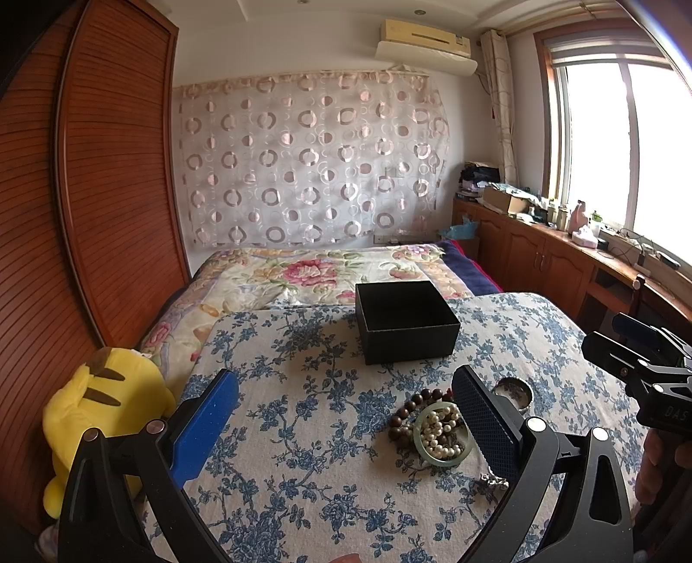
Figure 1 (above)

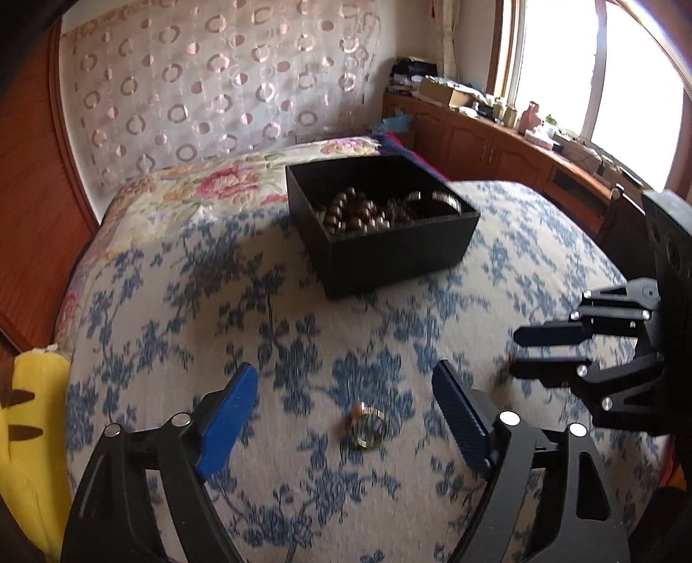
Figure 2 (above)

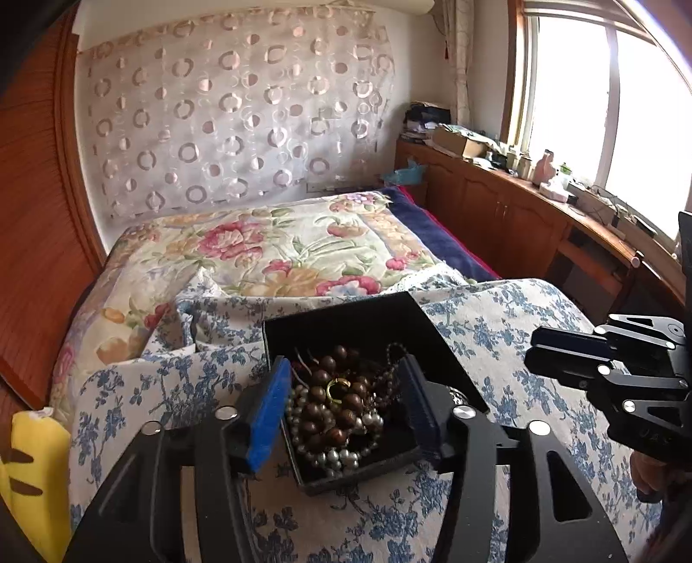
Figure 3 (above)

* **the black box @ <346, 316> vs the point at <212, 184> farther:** the point at <212, 184>
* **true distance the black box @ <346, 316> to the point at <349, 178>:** 6.5 ft
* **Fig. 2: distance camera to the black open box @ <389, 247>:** 0.6 ft
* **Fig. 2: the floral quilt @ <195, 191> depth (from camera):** 3.0 ft
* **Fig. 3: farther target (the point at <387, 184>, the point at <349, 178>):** the point at <349, 178>
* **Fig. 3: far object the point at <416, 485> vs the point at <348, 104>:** the point at <348, 104>
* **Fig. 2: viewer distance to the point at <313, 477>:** 0.4 ft
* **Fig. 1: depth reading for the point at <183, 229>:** 6.5 ft
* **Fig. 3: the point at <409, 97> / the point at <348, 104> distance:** 1.8 ft
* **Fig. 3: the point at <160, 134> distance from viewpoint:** 4.0 ft
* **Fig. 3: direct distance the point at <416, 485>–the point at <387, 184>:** 5.9 ft
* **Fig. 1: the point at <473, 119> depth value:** 6.1 ft
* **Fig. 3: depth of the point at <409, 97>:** 5.5 ft
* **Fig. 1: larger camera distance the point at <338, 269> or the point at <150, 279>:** the point at <338, 269>
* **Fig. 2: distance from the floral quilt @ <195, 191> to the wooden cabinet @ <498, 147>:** 5.0 ft
